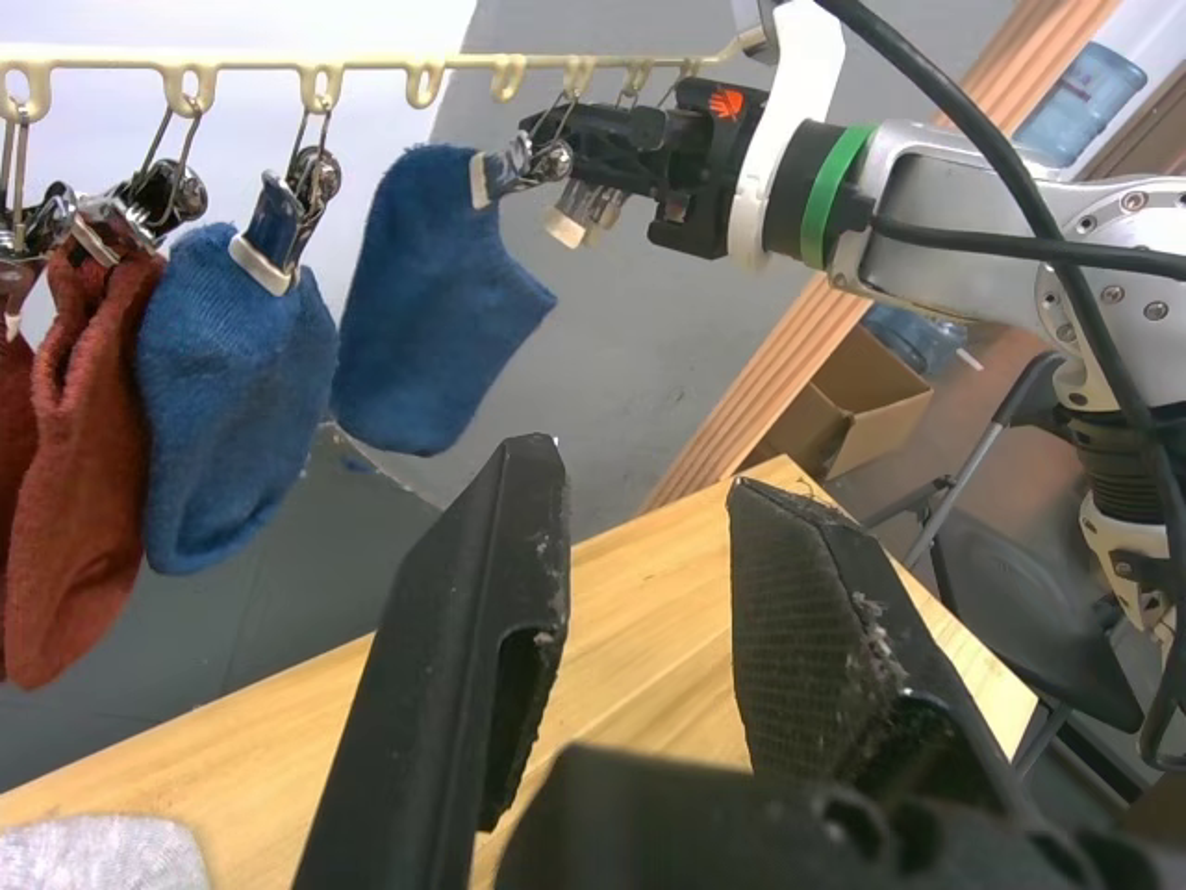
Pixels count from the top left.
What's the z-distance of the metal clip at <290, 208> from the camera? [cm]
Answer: 19.2 centimeters.
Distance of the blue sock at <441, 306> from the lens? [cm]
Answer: Estimated at 31.7 centimeters.
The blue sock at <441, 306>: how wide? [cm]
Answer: 8.4 centimeters, roughly.
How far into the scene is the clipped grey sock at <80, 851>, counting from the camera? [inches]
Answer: It's 11.6 inches away.
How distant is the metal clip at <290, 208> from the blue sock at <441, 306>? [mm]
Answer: The distance is about 126 millimeters.
